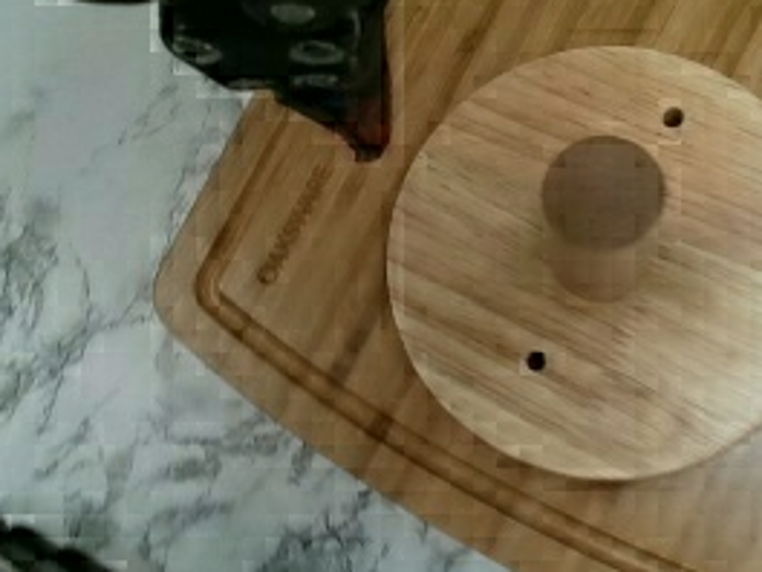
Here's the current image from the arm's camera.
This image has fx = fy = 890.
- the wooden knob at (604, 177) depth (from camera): 22.3 cm
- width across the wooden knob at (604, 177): 2.7 cm
